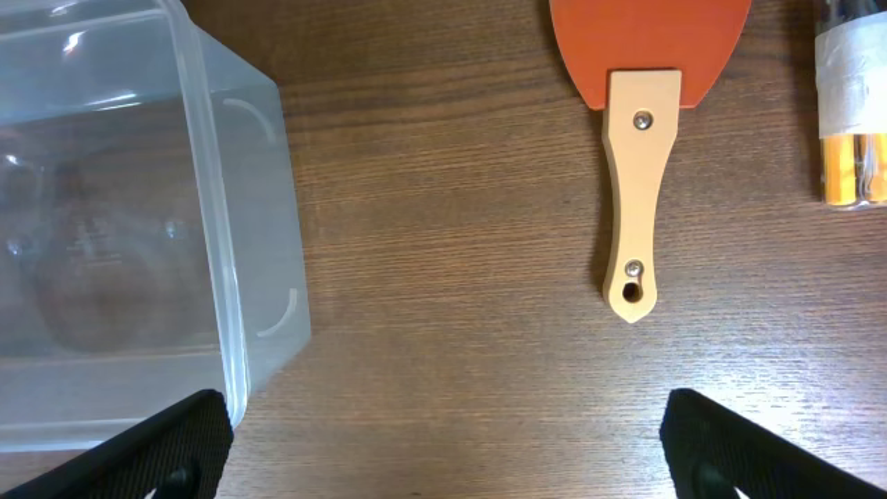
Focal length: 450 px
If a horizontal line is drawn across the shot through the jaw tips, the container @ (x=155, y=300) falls above it.
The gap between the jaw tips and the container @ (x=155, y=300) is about 27.4 cm.
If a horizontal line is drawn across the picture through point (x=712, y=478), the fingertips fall above it.
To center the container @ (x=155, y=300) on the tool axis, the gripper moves 18.8 cm left and 8.2 cm down.
